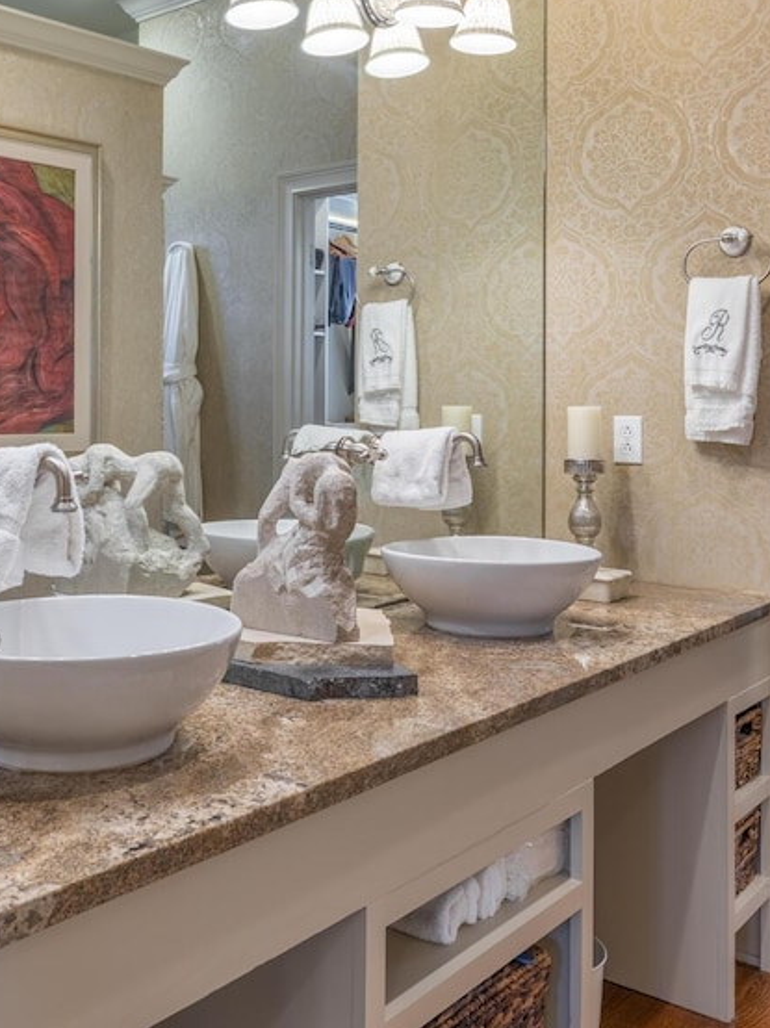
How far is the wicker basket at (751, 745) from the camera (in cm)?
235.4
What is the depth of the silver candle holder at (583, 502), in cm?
247.1
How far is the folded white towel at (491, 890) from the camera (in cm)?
159.1
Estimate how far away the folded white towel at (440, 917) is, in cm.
153.1
